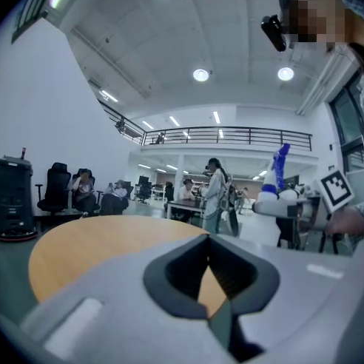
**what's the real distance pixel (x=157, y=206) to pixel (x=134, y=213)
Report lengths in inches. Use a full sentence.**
Going straight from pixel (x=157, y=206) to pixel (x=134, y=213) covers 62.2 in.

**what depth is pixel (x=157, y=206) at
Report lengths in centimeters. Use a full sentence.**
Pixel (x=157, y=206) lies at roughly 485.1 cm from the camera.

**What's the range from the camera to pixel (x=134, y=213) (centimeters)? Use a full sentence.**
The estimated depth of pixel (x=134, y=213) from the camera is 333.1 cm.

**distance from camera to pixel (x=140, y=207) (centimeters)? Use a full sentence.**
The estimated depth of pixel (x=140, y=207) from the camera is 411.5 cm.

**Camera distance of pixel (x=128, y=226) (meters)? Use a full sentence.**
From the viewpoint of this photo, pixel (x=128, y=226) is 0.619 m away.

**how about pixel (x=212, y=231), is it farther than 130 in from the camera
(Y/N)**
N.

